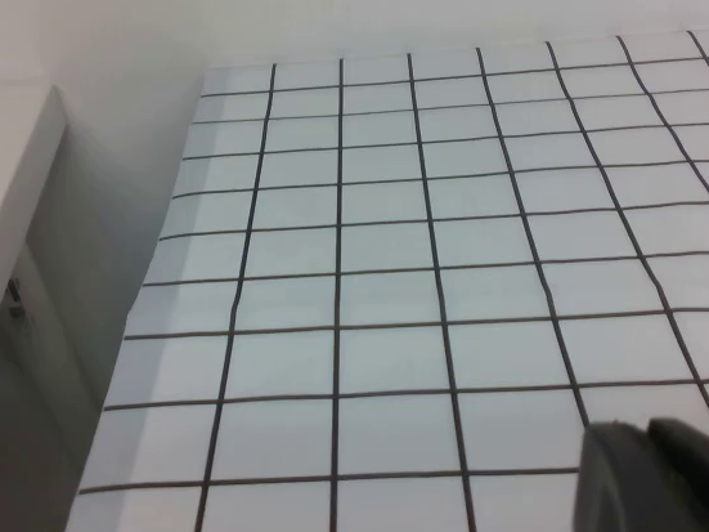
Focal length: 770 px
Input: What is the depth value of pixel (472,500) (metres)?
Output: Close to 0.309 metres.
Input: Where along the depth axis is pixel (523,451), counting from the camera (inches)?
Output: It's 12.8 inches away.
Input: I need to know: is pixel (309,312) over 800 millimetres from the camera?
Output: no
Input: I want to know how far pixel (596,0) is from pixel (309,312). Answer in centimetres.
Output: Around 32.2 centimetres, point to point.
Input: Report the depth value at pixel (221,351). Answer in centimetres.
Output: Somewhere near 37.5 centimetres.
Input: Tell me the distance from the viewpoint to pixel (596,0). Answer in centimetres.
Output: 55.0 centimetres.
